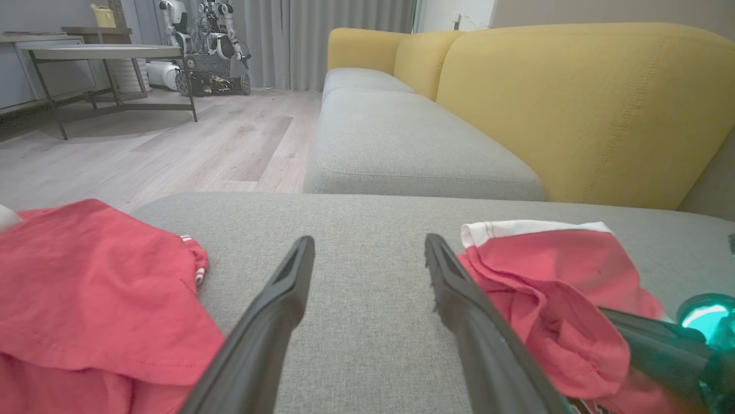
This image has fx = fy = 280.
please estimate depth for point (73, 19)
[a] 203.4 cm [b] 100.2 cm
[a]
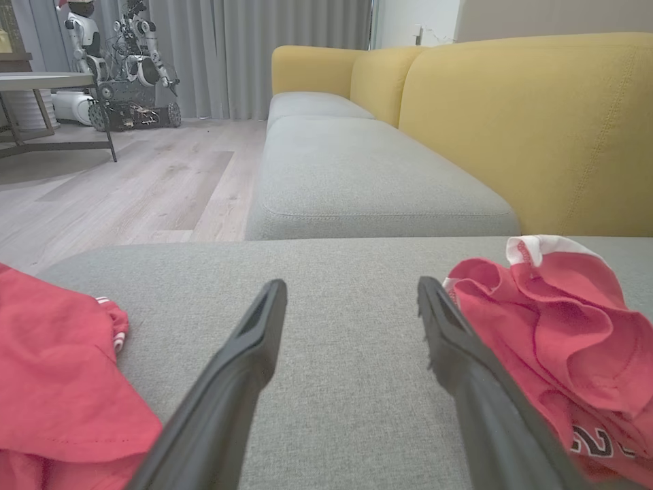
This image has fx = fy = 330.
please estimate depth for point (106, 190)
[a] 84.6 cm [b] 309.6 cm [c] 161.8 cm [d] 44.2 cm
[c]
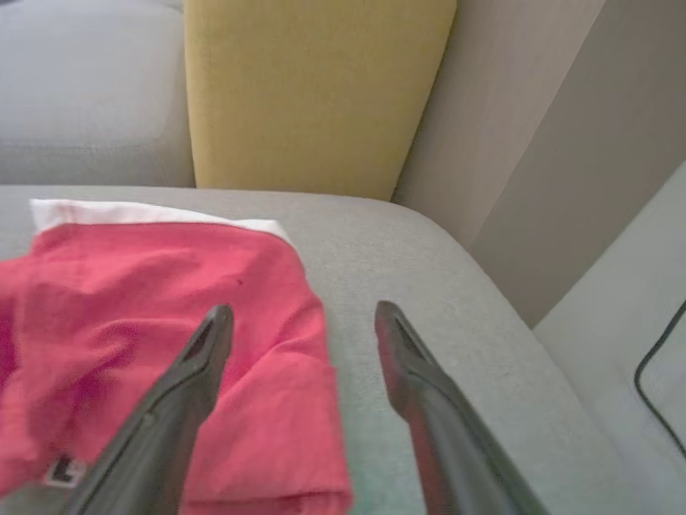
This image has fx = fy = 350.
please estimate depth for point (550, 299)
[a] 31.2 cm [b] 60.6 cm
[b]
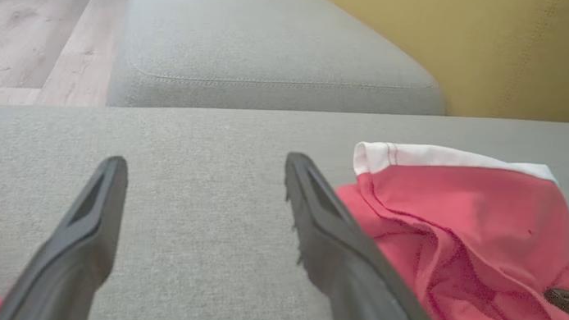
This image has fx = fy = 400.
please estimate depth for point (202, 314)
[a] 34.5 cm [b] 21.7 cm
[b]
